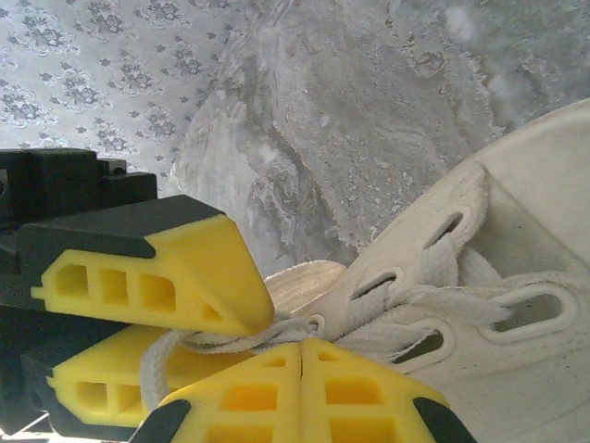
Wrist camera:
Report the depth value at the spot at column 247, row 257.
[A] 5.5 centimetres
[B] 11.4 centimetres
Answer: B
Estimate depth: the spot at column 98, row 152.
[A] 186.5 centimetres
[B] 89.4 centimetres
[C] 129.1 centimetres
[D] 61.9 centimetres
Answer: D
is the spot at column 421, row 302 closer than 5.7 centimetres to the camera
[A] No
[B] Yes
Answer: A
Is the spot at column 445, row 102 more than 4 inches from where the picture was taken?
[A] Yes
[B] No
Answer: A
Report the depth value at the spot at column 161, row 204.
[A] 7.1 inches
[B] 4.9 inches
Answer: B
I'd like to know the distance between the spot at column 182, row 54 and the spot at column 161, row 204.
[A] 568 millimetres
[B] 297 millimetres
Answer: A
